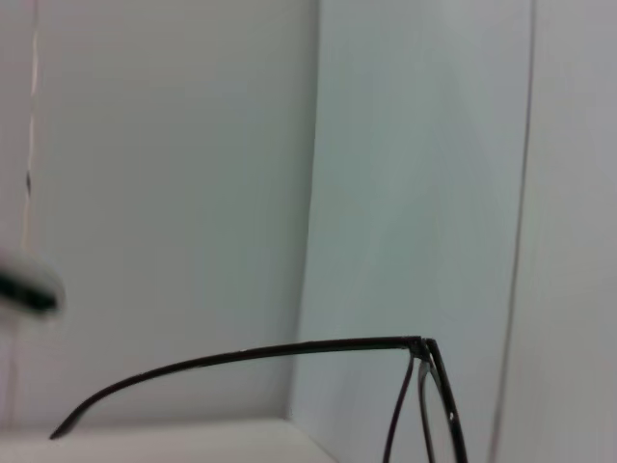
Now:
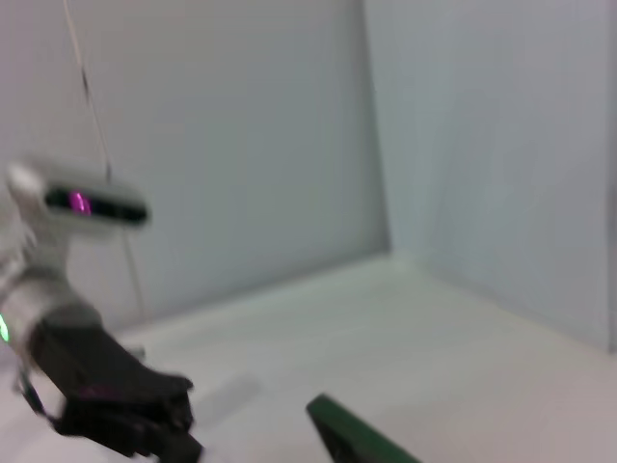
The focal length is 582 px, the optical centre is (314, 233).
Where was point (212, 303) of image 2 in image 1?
[88, 433]
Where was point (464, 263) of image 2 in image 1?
[361, 447]
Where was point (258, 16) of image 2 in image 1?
[219, 160]
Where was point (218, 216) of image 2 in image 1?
[123, 339]
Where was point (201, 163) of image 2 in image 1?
[121, 282]
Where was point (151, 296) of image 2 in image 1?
[23, 411]
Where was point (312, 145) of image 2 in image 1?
[240, 288]
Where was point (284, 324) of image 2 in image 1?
out of view
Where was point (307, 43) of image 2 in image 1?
[258, 194]
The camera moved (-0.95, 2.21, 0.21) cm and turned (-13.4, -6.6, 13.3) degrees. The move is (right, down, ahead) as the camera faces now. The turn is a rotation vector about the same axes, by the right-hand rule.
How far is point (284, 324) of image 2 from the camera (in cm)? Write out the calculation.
Same point in image 1: out of view, so can't triangulate
Depth by eye ≈ 75.6 cm
